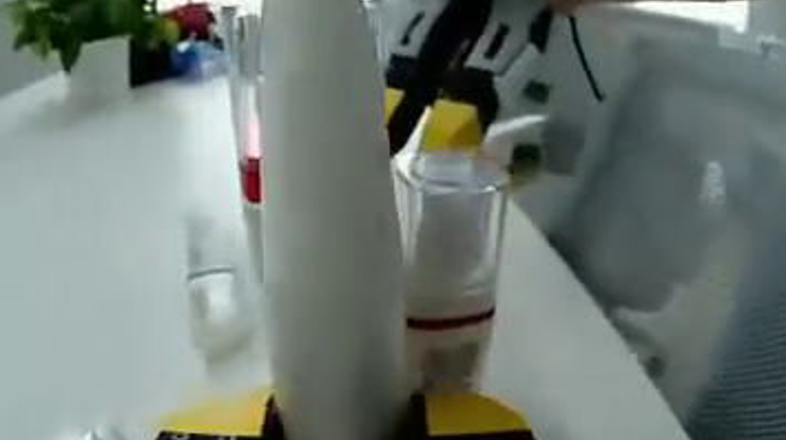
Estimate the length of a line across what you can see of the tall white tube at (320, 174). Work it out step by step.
True span ≈ 2.2 cm
Edges: (263, 178), (391, 170)
Apparent span = sqrt((391 - 263)^2 + (178 - 170)^2) = 128 px
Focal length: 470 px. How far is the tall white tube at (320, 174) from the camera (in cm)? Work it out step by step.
Depth = focal length * true span / apparent span = 470 * 2.2 / 128 = 8.1 cm
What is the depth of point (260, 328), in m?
0.249
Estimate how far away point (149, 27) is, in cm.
87.7
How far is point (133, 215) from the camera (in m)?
0.383
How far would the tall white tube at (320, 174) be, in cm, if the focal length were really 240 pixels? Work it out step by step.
Depth = focal length * true span / apparent span = 240 * 2.2 / 128 = 4.1 cm
